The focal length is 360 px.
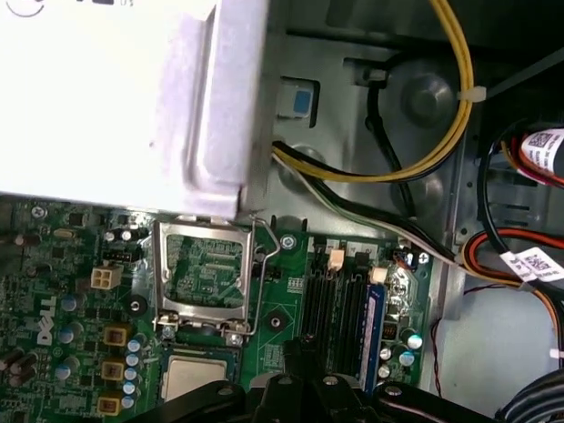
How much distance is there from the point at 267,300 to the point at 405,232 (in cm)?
8.1

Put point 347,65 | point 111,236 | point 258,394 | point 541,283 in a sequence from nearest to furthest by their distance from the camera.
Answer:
1. point 258,394
2. point 541,283
3. point 111,236
4. point 347,65

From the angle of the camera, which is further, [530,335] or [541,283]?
[530,335]

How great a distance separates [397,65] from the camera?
0.665 feet

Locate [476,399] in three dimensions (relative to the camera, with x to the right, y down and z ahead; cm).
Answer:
(11.4, 11.0, 20.8)

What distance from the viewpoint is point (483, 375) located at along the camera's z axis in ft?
0.682

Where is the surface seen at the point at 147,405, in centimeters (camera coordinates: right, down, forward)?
(-7.2, 10.4, 19.1)

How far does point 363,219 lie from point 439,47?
0.103m

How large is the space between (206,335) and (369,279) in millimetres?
91

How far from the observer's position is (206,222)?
16.8 cm

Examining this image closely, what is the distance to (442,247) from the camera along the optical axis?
0.183 metres

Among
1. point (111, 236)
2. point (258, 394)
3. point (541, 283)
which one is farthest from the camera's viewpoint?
point (111, 236)

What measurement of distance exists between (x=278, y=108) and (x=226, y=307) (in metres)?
0.112

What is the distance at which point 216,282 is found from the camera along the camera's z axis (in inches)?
7.56

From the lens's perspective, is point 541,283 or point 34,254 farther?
point 34,254

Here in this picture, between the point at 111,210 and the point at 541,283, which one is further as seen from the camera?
the point at 111,210

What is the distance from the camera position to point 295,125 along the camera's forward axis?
0.203 m

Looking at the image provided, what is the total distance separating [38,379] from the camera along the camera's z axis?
19.0 centimetres

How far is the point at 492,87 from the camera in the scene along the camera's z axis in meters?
0.187

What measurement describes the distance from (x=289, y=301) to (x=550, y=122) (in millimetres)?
139

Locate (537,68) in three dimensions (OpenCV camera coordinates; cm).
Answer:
(11.1, -6.2, 15.6)

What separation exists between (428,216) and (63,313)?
20.8 cm

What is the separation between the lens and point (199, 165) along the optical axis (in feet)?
0.164
